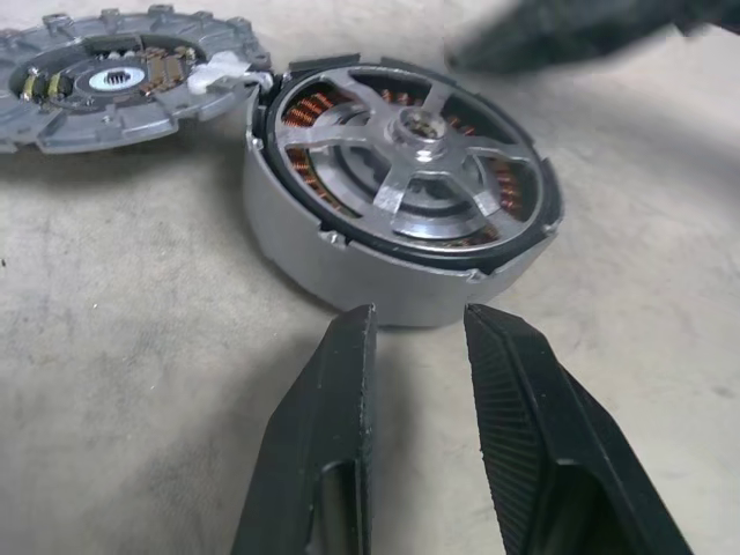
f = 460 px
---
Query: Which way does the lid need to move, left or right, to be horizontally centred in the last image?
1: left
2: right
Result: 2
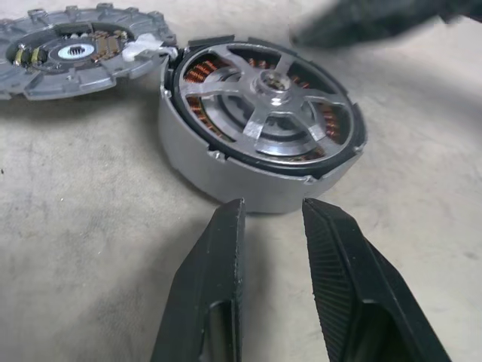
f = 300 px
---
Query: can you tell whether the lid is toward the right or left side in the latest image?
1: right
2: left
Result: 2
